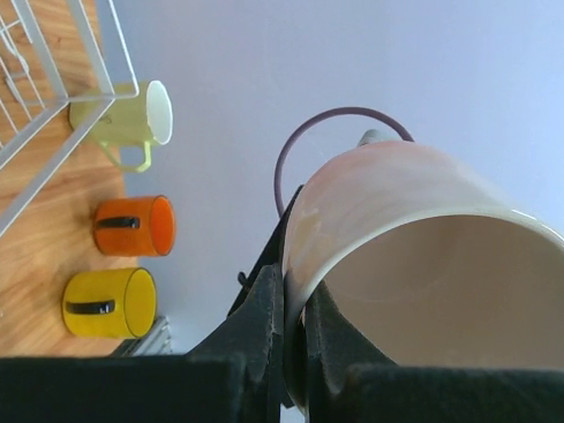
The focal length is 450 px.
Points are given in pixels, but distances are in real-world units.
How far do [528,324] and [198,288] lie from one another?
0.73 meters

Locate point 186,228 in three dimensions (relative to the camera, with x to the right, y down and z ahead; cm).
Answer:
(-16.8, 3.1, 80.0)

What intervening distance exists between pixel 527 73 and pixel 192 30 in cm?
51.8

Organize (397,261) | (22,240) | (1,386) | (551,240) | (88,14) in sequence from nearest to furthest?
(1,386)
(551,240)
(397,261)
(22,240)
(88,14)

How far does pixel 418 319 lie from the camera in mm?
174

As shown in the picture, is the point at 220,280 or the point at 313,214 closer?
the point at 313,214

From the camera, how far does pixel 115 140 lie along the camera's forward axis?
586 mm

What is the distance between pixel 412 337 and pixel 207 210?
644 mm

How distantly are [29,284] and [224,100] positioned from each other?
397 millimetres

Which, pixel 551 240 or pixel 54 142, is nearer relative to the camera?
pixel 551 240

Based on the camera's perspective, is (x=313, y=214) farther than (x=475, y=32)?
No

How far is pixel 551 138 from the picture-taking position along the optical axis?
67.8 centimetres

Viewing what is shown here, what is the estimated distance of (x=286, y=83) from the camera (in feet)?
2.35

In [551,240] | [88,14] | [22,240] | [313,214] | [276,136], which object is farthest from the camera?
[276,136]

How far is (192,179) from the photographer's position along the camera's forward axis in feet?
2.55

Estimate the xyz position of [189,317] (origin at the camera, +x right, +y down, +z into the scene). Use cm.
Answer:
(-17.2, 19.9, 84.4)

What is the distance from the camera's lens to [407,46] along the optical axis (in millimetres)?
679

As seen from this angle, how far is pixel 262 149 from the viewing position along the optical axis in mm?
748

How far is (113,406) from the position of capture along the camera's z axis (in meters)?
0.03

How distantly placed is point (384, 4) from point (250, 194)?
361mm

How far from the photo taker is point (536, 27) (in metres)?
0.65

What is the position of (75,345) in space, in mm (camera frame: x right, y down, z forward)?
(-264, 171, 577)

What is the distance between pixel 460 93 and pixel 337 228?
645 millimetres
